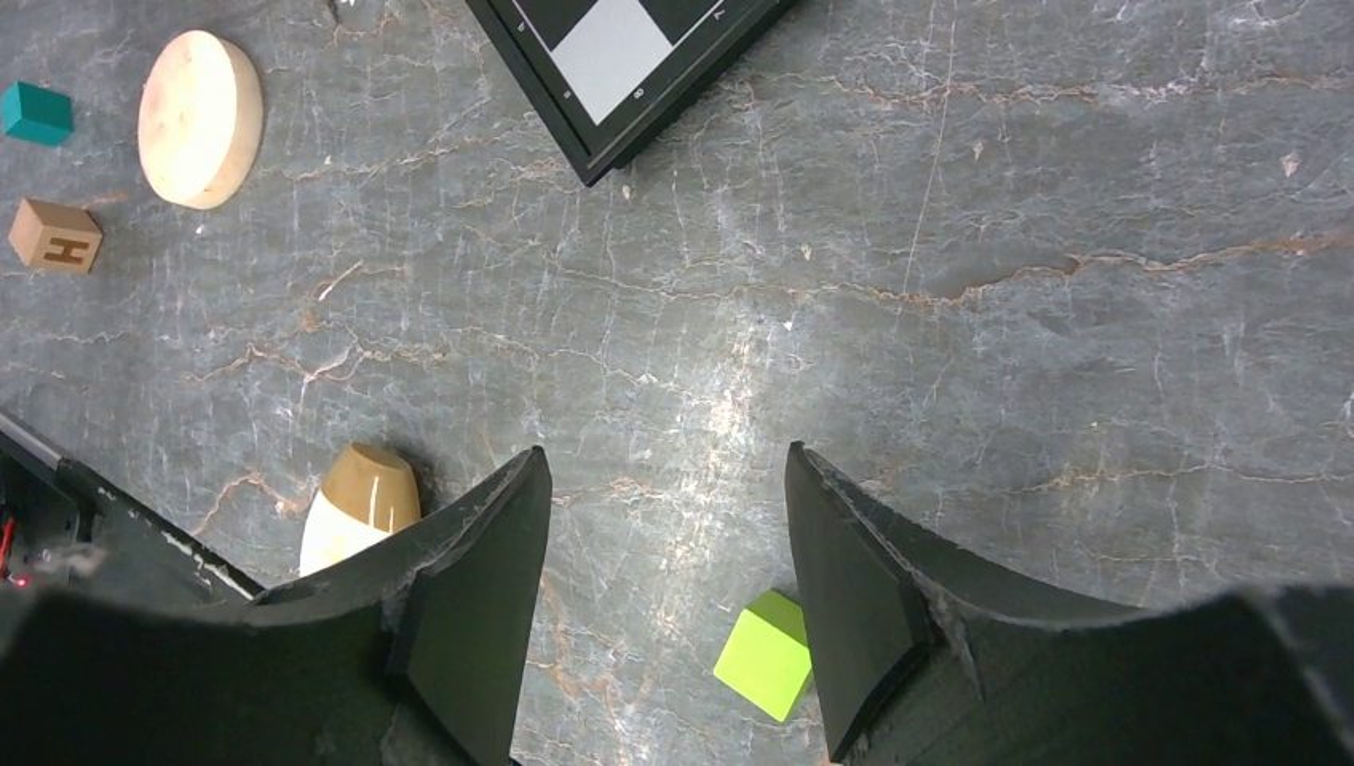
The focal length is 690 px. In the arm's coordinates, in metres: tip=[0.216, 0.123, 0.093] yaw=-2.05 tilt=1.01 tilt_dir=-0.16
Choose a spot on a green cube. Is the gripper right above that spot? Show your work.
Green cube: at (764, 666)
Spot straight below the gripper: (783, 448)
Error right in the image: about 0.001 m
Error up in the image: about -0.063 m
Image right, in the arm's axes = (cos(yaw), sin(yaw)) = (cos(-2.05), sin(-2.05)) = (-0.461, -0.887)
Image up, in the arm's axes = (-sin(yaw), cos(yaw)) = (0.887, -0.461)
Move = error right * image right + error up * image up = 0.001 * (-0.461, -0.887) + (-0.063) * (0.887, -0.461) = (-0.056, 0.028) m
New position = tip + move = (0.216, 0.123) + (-0.056, 0.028) = (0.160, 0.151) m
Distance to move = sqrt((-0.056)^2 + 0.028^2) = 0.063 m
Lined up (within 0.02 m)? 0.063 >= 0.02, so no
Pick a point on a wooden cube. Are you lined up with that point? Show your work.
Wooden cube: at (53, 232)
Spot straight below the gripper: (783, 448)
Error right in the image: about -0.427 m
Error up in the image: about 0.116 m
Image right, in the arm's axes = (cos(yaw), sin(yaw)) = (cos(-2.05), sin(-2.05)) = (-0.461, -0.887)
Image up, in the arm's axes = (-sin(yaw), cos(yaw)) = (0.887, -0.461)
Move = error right * image right + error up * image up = -0.427 * (-0.461, -0.887) + 0.116 * (0.887, -0.461) = (0.300, 0.325) m
New position = tip + move = (0.216, 0.123) + (0.300, 0.325) = (0.516, 0.448) m
Distance to move = sqrt(0.300^2 + 0.325^2) = 0.442 m
Lined up (within 0.02 m)? 0.442 >= 0.02, so no
